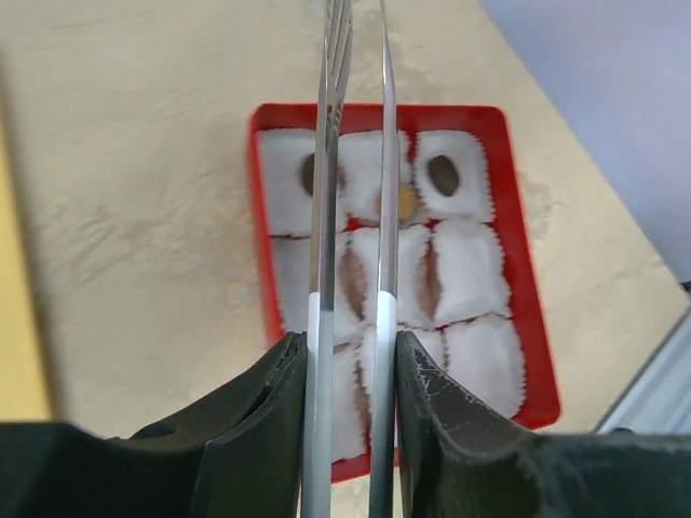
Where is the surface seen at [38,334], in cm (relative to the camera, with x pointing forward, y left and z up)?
(31.0, 19.7, -4.8)

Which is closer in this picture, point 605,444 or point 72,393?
point 605,444

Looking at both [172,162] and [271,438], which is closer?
[271,438]

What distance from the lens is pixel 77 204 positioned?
32.9 cm

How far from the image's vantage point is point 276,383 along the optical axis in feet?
0.323

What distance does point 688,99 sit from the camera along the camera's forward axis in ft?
1.283

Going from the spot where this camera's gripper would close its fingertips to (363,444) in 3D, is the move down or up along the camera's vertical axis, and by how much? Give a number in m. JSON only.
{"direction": "down", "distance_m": 0.107}

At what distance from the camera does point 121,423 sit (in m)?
0.312

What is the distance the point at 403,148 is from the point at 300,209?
0.325 ft

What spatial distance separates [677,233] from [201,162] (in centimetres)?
47.9

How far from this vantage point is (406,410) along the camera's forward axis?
96mm

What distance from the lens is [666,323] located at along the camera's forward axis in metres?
0.446

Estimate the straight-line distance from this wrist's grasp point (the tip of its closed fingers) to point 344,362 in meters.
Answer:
0.198

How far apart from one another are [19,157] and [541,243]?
417 mm

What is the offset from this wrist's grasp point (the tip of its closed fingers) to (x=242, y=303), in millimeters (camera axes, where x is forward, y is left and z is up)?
(197, 77, -6)

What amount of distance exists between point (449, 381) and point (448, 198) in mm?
307

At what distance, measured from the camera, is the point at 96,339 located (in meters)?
0.318

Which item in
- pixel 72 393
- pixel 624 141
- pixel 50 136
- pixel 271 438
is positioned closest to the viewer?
pixel 271 438

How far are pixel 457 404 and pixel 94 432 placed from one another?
0.985ft

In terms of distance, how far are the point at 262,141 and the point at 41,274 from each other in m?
0.172

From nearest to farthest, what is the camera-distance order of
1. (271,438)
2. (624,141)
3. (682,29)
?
1. (271,438)
2. (682,29)
3. (624,141)

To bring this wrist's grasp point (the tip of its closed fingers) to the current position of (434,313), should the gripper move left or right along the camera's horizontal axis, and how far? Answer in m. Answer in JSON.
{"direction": "right", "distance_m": 0.069}

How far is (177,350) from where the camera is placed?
329mm

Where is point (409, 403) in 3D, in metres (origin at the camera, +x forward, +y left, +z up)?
(0.091, -0.013, -0.029)

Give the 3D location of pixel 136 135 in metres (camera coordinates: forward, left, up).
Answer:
(0.347, 0.151, 0.090)

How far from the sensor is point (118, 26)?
0.357 m
